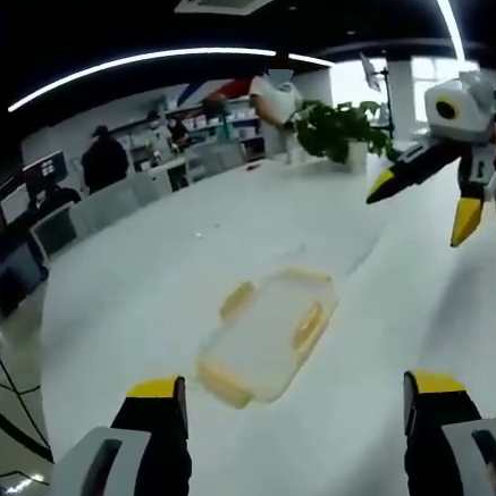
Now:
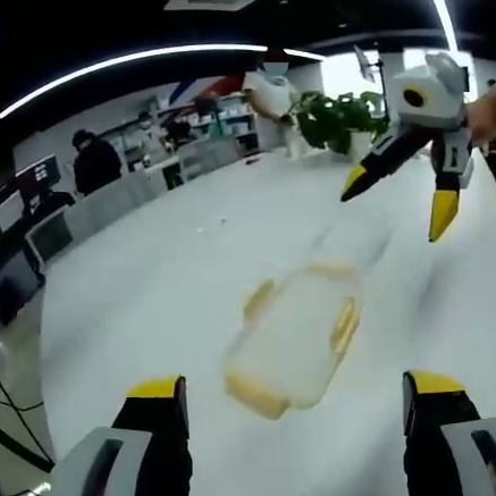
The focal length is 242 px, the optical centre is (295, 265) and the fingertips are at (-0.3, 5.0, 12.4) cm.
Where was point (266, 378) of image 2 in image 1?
[236, 372]
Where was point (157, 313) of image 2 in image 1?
[149, 311]
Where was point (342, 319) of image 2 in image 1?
[306, 322]
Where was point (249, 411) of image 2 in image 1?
[218, 401]
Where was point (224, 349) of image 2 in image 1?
[200, 345]
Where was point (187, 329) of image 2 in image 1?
[173, 326]
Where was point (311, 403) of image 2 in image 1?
[274, 397]
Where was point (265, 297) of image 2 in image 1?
[244, 299]
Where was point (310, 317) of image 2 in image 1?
[281, 319]
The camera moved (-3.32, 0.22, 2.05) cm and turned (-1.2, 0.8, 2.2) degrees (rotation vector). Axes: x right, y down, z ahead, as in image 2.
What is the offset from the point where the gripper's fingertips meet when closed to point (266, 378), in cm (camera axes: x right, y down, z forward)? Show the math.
Match in image 1: (236, 372)
Lens distortion: too large to triangulate
Depth: about 20.7 cm
Right of the camera: about -2.7 cm
Down from the camera: about 10.5 cm
Offset = (right, down, depth) - fingertips = (-2.7, 10.5, 20.7) - (-0.3, 5.0, 12.4) = (-2.4, 5.5, 8.3) cm
Would closing now pinch that exact spot? no
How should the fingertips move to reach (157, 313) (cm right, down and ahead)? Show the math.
Match in image 1: (149, 311)
Lens distortion: too large to triangulate
Depth: about 29.7 cm
Right of the camera: about -19.5 cm
Down from the camera: about 6.9 cm
Offset = (right, down, depth) - fingertips = (-19.5, 6.9, 29.7) - (-0.3, 5.0, 12.4) = (-19.2, 1.9, 17.3) cm
Would closing now pinch that exact spot? no
